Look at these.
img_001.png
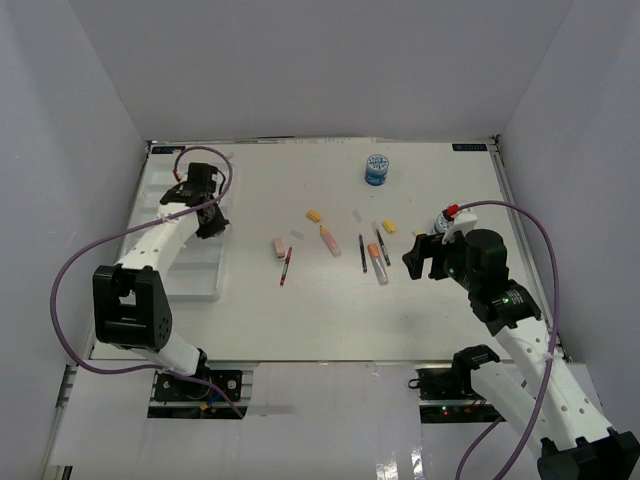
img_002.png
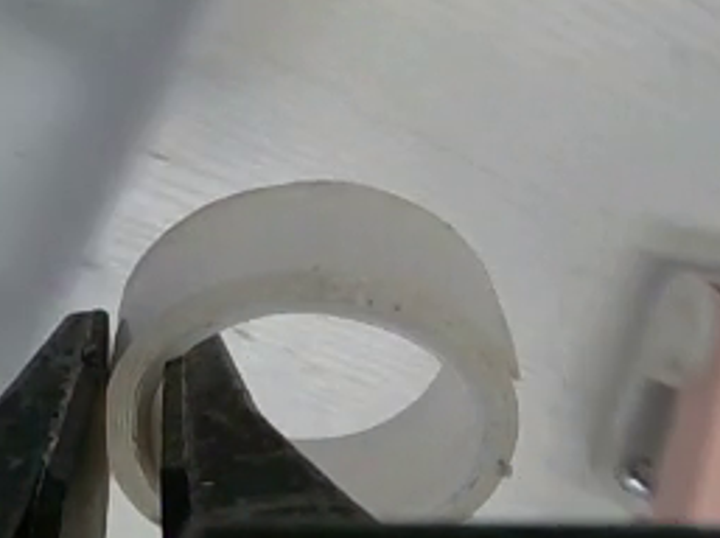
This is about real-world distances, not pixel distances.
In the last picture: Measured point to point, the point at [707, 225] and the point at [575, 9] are 2.5 in apart.
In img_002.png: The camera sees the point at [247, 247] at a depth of 5.6 in.
